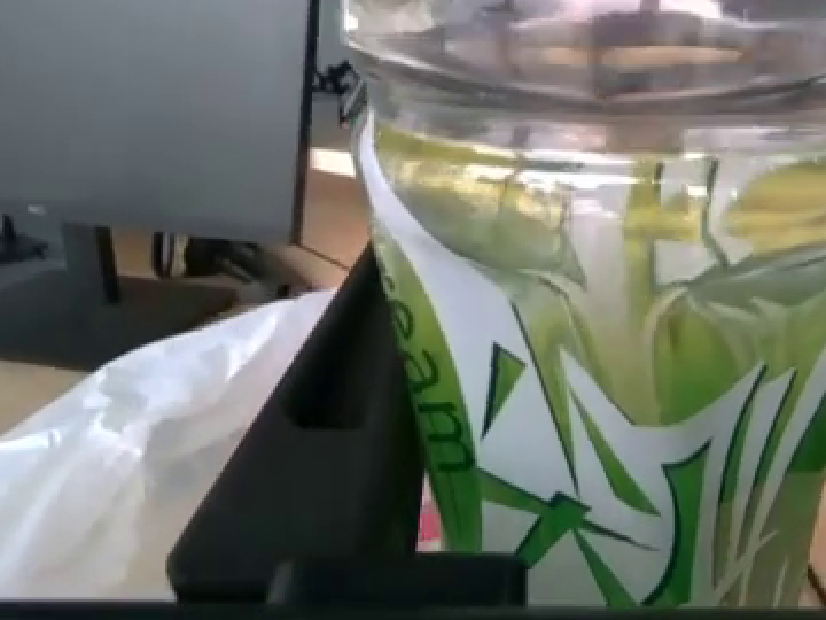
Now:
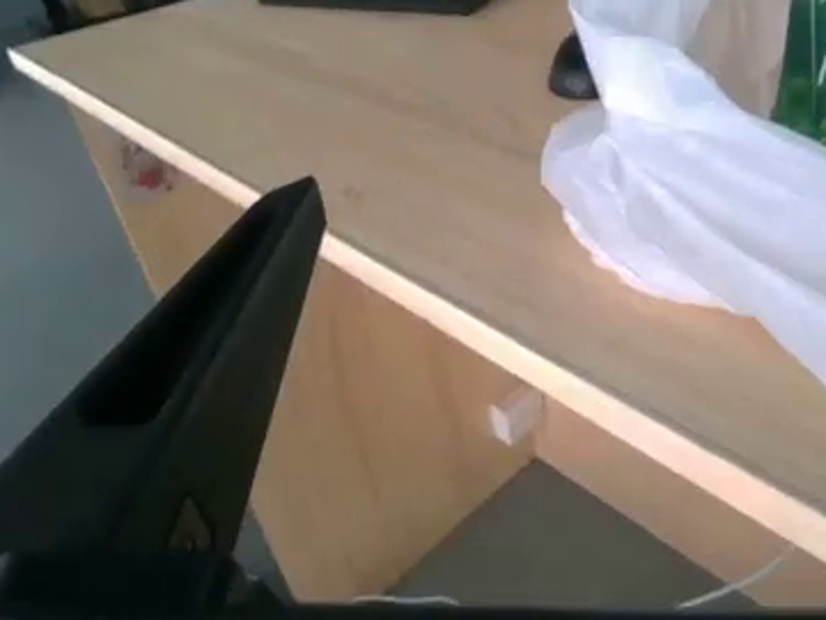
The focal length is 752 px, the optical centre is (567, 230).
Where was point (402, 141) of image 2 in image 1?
out of view
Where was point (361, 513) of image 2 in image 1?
out of view
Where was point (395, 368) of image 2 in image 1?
out of view
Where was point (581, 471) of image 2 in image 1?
out of view
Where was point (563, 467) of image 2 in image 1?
out of view
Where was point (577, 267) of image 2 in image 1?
out of view
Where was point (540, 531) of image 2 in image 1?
out of view
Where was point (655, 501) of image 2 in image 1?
out of view
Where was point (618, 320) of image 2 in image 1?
out of view
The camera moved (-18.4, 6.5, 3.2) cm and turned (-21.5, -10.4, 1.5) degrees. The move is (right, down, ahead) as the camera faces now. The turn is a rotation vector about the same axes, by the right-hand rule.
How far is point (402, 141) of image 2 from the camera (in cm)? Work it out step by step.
In image 1: out of view, so can't triangulate
Depth ≈ 48.9 cm
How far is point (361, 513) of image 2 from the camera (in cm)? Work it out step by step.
In image 1: out of view, so can't triangulate
Depth ≈ 120.1 cm
